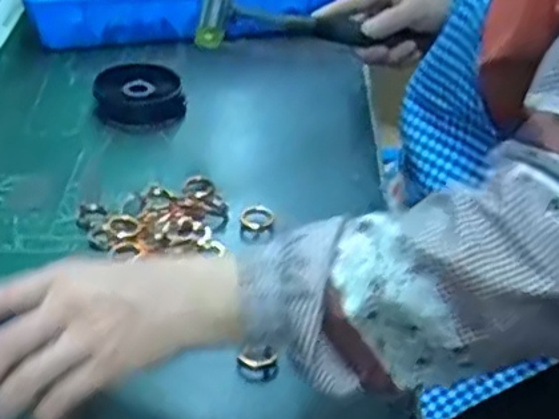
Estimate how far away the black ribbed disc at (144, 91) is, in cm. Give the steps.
Opposite edges: (92, 95), (185, 95)
True size ≈ 8.7 cm
Size in pixels = 185 - 92 = 93 px
Focal length ≈ 800 px
Depth = focal length * true size / size in pixels = 800 * 8.7 / 93 = 74.8 cm
